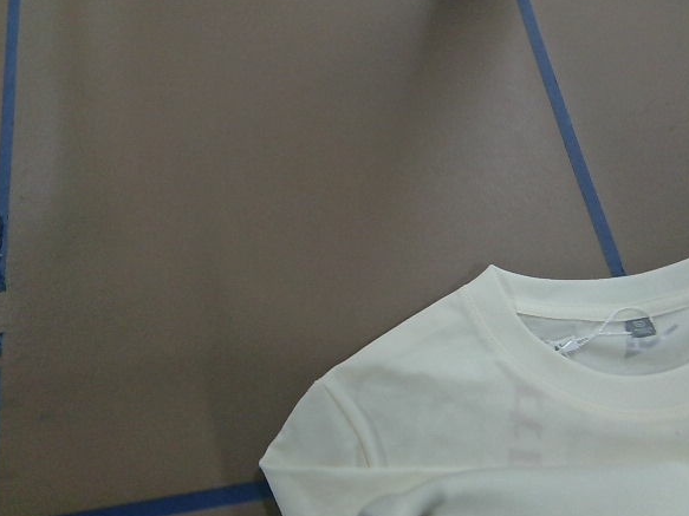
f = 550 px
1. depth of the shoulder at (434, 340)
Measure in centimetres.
Somewhere near 33.8 cm.
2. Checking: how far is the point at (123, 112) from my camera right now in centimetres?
About 40.5 cm.
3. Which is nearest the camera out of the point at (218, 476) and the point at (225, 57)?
It looks like the point at (218, 476) is nearer.
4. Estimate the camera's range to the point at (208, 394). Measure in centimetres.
Maybe 33.4 cm.
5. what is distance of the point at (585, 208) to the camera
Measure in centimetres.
It's roughly 36.8 cm from the lens.
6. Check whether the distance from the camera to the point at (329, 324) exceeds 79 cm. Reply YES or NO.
NO
